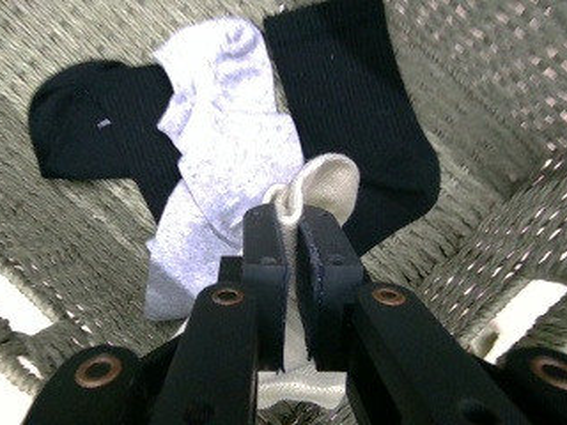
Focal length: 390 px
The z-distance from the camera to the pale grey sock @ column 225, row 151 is 22.2 cm.
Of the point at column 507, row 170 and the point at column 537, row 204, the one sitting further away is the point at column 507, row 170.
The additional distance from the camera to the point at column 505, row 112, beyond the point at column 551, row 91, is 3.9 cm.
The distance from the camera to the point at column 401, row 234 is 25.4 cm.
